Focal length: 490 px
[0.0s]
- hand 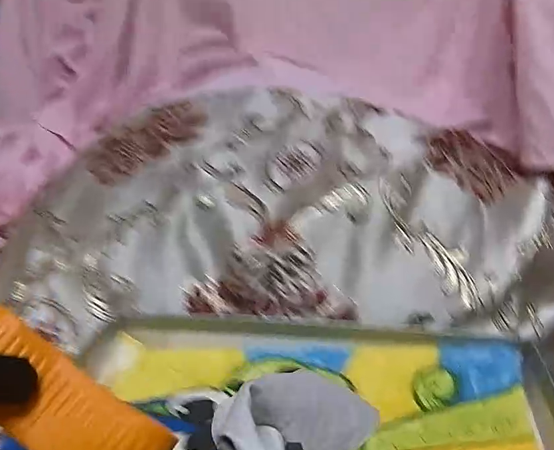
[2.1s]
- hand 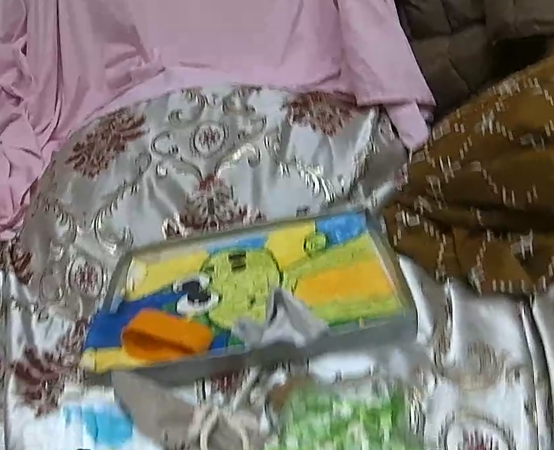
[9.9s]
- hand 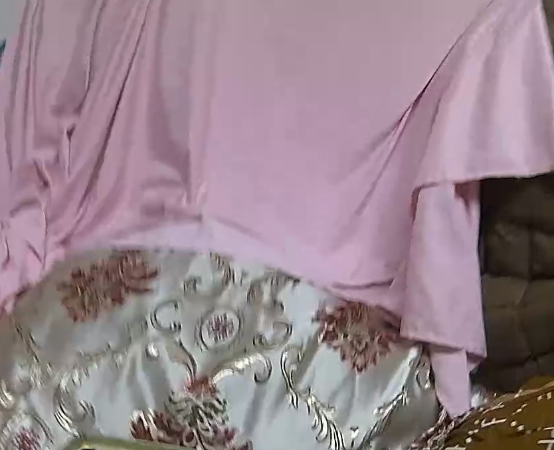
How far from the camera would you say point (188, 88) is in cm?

Around 98 cm

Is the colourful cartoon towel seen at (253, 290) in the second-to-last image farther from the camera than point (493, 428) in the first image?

Yes

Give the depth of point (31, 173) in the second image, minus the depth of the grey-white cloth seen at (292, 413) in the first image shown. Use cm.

81 cm

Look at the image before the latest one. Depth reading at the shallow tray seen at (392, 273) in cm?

Around 56 cm

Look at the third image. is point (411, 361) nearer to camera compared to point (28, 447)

No

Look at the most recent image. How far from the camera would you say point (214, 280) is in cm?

Around 70 cm

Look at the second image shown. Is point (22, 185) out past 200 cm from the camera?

No

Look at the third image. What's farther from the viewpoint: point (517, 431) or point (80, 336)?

Point (80, 336)

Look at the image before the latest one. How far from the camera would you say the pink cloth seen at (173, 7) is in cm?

Around 102 cm

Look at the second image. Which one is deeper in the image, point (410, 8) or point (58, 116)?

Point (58, 116)

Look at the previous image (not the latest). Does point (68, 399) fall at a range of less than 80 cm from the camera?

Yes

